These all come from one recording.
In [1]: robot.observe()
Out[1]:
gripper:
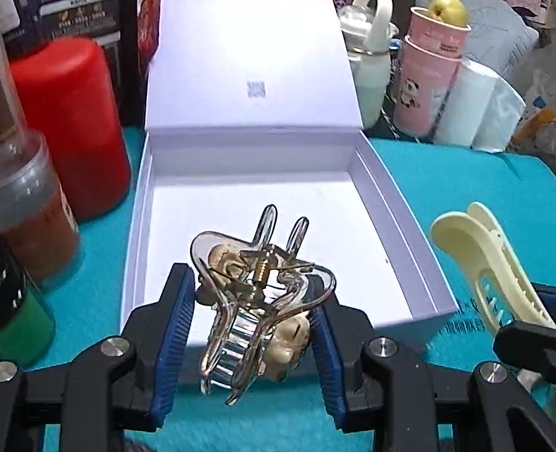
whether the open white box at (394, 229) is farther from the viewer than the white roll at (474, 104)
nope

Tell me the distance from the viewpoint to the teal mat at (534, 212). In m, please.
~0.406 m

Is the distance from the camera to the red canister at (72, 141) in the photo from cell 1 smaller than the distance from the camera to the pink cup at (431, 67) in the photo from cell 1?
yep

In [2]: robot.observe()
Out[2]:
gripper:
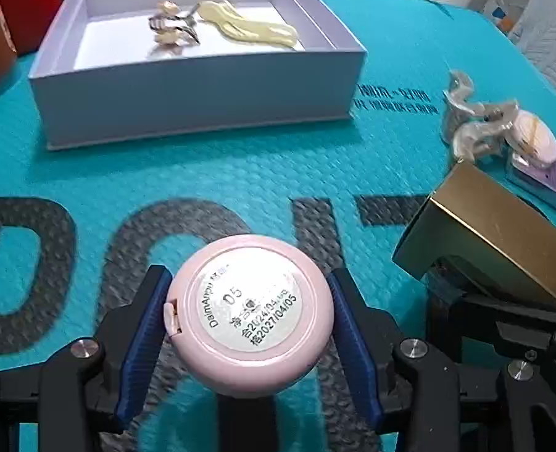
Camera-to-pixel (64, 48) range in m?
~0.245 m

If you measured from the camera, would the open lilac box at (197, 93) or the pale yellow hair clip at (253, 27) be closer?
the open lilac box

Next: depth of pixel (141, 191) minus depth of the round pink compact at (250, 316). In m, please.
~0.109 m

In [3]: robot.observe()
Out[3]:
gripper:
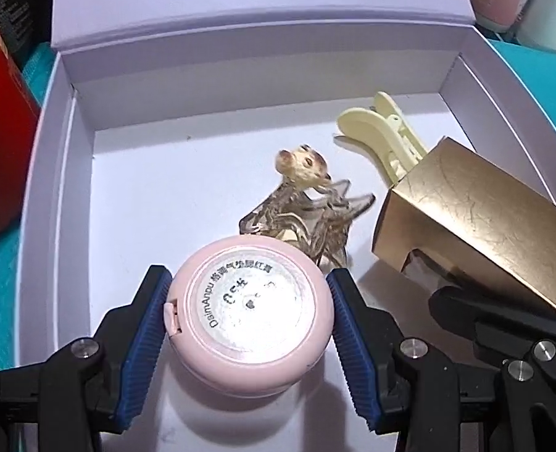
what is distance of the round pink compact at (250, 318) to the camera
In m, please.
~0.101 m

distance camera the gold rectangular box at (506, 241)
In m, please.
~0.105 m

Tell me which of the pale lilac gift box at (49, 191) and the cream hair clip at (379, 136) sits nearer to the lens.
the pale lilac gift box

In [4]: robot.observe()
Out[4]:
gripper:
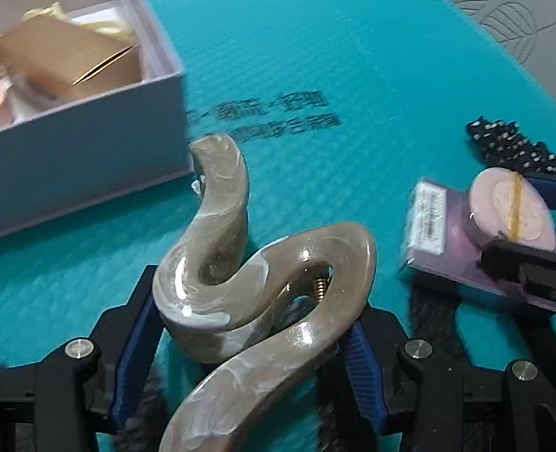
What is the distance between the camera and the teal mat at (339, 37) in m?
~0.265 m

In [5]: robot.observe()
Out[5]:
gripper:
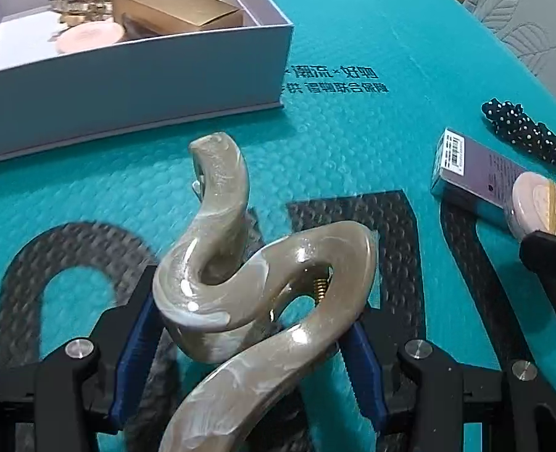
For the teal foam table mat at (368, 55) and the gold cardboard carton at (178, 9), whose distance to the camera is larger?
the teal foam table mat

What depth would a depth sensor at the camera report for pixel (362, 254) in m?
~0.103 m

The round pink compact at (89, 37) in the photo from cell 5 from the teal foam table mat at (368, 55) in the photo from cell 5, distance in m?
~0.223 m

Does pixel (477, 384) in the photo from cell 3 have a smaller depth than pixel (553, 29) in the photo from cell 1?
yep

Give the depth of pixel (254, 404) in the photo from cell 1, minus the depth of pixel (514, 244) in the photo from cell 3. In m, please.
0.132 m

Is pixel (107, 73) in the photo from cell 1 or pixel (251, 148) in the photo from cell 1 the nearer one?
pixel (107, 73) in the photo from cell 1

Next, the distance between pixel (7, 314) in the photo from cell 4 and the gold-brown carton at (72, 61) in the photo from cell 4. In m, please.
~0.127 m

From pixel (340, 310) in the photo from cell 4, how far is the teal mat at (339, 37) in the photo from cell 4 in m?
~0.238 m

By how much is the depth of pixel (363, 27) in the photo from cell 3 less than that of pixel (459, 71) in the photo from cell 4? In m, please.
0.101 m

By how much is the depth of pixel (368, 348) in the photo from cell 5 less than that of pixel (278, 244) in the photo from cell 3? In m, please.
0.029 m

